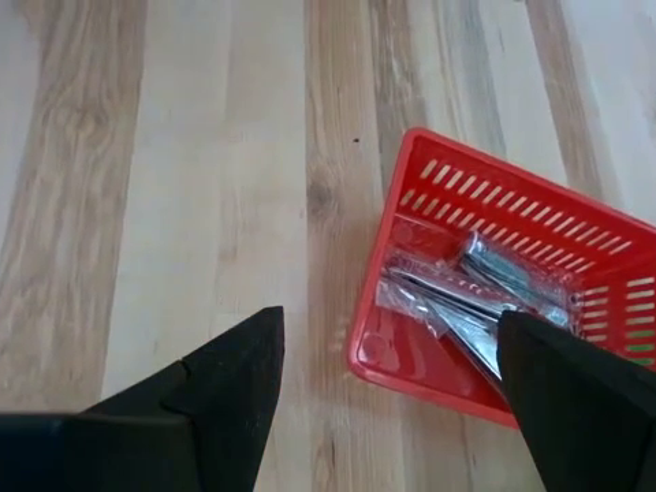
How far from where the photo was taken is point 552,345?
8.0cm

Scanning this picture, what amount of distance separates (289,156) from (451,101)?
0.119m

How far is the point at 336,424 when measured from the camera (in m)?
0.202

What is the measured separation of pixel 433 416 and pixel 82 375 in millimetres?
158

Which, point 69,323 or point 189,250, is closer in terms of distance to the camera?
point 69,323

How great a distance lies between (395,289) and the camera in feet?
0.708

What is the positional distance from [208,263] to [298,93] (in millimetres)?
114

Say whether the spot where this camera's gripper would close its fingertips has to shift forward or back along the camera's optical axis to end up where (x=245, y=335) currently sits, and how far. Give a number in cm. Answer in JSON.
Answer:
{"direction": "back", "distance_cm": 2.0}

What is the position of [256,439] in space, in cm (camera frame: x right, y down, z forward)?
(-1.4, 3.7, 8.6)

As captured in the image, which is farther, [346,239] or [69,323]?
[346,239]

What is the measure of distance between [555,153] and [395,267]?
15.6 cm

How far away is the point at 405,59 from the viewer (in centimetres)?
28.8

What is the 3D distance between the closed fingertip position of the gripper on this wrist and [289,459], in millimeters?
117

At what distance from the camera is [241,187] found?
231 millimetres

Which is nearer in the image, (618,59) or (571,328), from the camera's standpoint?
(571,328)

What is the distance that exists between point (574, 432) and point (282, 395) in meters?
0.147

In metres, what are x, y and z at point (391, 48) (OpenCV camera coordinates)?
(0.042, -0.129, 0.288)

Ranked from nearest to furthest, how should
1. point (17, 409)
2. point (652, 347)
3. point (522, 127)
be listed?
1. point (17, 409)
2. point (652, 347)
3. point (522, 127)

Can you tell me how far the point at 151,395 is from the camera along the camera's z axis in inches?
2.52

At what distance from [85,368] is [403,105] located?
220 millimetres

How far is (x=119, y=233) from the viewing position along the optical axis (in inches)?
8.24

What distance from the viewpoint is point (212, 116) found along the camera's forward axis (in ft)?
0.790

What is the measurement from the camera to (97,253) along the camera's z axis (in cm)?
20.4

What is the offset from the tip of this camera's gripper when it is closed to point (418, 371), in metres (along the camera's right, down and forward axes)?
(0.029, 0.042, 0.107)

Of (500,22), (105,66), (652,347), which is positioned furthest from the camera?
(500,22)

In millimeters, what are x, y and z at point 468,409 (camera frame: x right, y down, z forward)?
(52, 60, 160)

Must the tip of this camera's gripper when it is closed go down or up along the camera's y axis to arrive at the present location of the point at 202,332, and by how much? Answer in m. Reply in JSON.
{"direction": "down", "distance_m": 0.020}
